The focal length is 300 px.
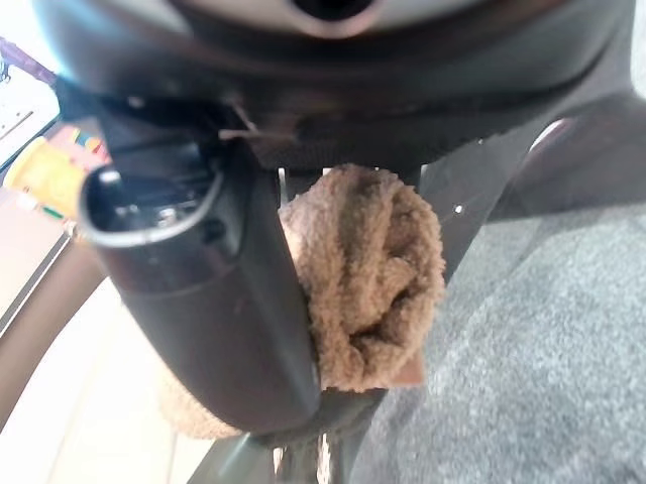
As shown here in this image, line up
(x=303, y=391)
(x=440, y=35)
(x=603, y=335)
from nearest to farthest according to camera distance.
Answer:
(x=440, y=35) < (x=303, y=391) < (x=603, y=335)

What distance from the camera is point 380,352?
2.90 inches

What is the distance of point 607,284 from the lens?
372 millimetres

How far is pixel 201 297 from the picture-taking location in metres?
0.05

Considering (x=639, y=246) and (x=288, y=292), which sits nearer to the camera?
(x=288, y=292)

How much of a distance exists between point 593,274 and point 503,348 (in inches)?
5.72

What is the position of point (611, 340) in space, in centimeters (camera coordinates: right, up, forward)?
(33.3, -10.4, 34.9)

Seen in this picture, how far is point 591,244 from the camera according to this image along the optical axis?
0.40m

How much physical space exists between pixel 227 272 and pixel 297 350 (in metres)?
0.03

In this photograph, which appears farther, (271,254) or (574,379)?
(574,379)

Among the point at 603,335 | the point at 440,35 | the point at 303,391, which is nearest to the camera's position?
the point at 440,35

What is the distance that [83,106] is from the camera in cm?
4.6

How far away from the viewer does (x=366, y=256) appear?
7.0 centimetres

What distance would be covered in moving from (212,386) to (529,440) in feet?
1.46

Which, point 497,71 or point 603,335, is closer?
point 497,71

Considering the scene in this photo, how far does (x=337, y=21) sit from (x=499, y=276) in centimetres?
51.3

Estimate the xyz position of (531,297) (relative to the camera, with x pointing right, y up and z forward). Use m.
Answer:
(0.292, -0.067, 0.426)

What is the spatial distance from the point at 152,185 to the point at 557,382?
0.48 metres

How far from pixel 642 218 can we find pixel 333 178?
0.50 metres

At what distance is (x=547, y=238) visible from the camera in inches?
17.46

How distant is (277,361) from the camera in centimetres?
6.3

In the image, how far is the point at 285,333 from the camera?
64 mm

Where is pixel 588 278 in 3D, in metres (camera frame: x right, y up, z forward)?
(0.340, -0.036, 0.388)
